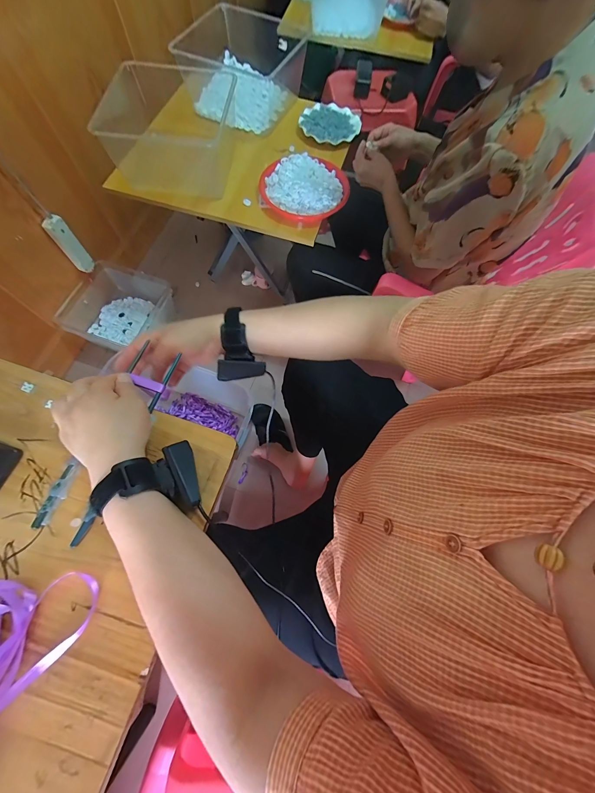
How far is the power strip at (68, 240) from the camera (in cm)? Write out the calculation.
Opposite edges: (46, 216), (92, 272)
Physical span ~ 23.6 cm
Apparent span = sqrt((92 - 46)**2 + (272 - 216)**2) = 72 px
Focal length ~ 290 px
Distance = focal length * physical span / apparent span = 290 * 23.6 / 72 = 95.1 cm
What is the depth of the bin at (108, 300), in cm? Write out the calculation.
Opposite edges: (58, 310), (174, 310)
Physical span ~ 44.3 cm
Apparent span = 174 - 58 = 116 px
Distance = focal length * physical span / apparent span = 290 * 44.3 / 116 = 110.8 cm
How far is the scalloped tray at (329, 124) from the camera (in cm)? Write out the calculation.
Opposite edges: (298, 124), (361, 124)
Physical span ~ 19.7 cm
Apparent span = 361 - 298 = 63 px
Distance = focal length * physical span / apparent span = 290 * 19.7 / 63 = 90.7 cm
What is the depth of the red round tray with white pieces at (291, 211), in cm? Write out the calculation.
Opposite edges: (258, 190), (350, 190)
Physical span ~ 25.0 cm
Apparent span = 350 - 258 = 92 px
Distance = focal length * physical span / apparent span = 290 * 25.0 / 92 = 78.8 cm
